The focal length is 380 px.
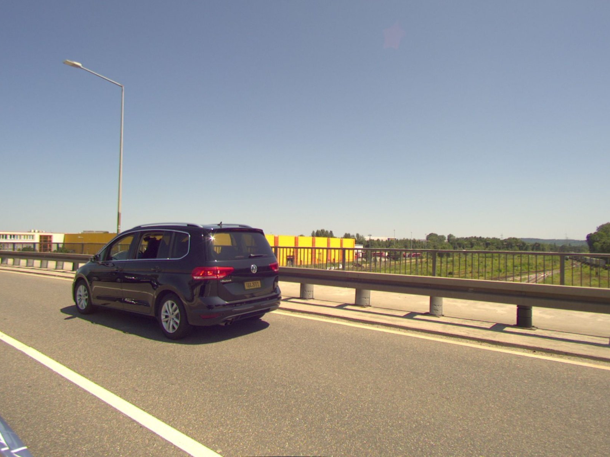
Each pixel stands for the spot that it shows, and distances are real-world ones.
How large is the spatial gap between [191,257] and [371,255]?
211 inches

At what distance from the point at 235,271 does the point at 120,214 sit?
15.6 metres

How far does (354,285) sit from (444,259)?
10.1 feet

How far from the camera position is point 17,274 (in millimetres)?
14423

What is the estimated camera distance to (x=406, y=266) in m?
9.40

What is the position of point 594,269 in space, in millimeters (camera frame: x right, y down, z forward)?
(5308, 730, 7211)

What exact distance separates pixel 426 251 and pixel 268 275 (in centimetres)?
550

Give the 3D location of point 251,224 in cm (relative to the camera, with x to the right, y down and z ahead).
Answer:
(-88, -6, 625)

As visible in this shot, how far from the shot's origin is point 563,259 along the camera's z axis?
7467 millimetres

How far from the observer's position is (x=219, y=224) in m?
5.10

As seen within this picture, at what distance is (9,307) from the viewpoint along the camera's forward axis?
7751 mm

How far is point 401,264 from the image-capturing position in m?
9.50

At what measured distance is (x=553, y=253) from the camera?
7.61 metres

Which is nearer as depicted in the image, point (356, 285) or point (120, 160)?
point (356, 285)

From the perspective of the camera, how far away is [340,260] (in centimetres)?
1066

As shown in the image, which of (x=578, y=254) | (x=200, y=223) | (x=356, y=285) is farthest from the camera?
(x=578, y=254)

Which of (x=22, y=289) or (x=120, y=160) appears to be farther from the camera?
(x=120, y=160)

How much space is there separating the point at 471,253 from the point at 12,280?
46.6 feet

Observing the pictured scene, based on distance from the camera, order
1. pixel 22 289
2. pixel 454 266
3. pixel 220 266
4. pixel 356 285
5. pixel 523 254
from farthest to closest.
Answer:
pixel 22 289
pixel 454 266
pixel 523 254
pixel 356 285
pixel 220 266

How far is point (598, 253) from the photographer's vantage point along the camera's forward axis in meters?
7.24

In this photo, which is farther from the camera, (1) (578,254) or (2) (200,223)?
(1) (578,254)

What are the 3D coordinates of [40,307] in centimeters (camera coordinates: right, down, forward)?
(-549, 160, 770)

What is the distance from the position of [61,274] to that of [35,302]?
20.3ft
